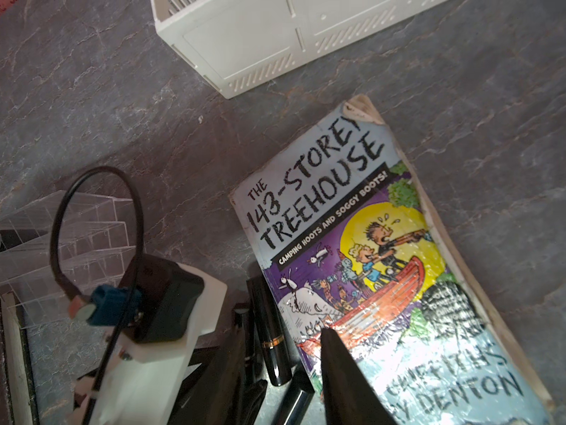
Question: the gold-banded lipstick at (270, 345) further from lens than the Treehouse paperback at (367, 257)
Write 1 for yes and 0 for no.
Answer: 1

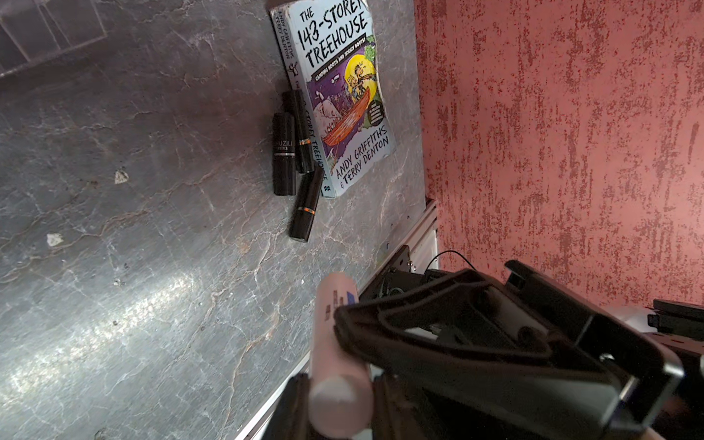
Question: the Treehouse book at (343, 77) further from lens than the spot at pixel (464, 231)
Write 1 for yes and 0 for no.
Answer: 0

